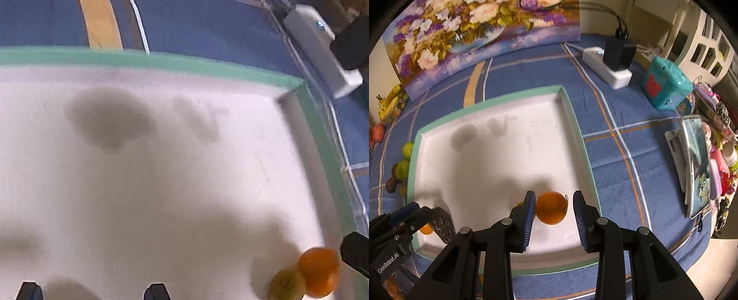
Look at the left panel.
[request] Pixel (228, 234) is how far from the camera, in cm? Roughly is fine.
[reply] I'd say 22 centimeters.
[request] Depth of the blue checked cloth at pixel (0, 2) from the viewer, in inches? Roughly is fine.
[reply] It's 9 inches away.
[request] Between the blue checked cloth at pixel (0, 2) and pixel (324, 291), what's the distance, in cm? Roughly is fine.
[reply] It's about 31 centimeters.
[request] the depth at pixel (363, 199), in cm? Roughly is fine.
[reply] The depth is 32 centimeters.
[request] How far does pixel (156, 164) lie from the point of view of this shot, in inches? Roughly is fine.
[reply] Roughly 9 inches.
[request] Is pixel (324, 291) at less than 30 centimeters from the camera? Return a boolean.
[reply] True
